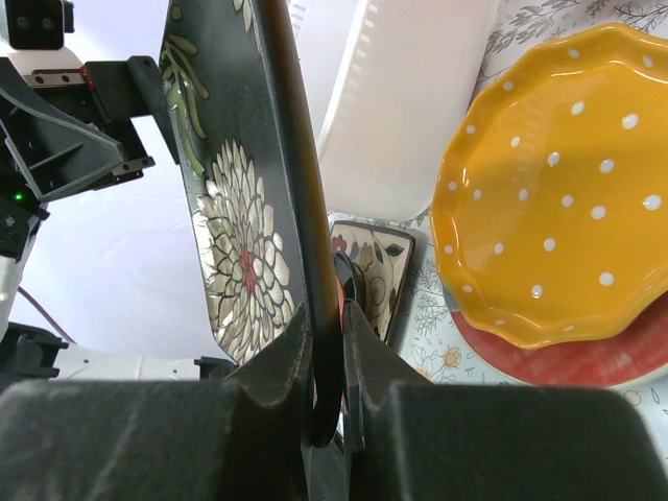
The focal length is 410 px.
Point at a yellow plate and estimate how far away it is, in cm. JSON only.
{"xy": [550, 206], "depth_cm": 26.0}
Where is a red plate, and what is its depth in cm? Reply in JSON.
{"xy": [634, 355], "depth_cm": 20.5}
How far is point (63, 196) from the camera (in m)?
0.30
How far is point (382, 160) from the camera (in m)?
0.36
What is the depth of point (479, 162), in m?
0.32
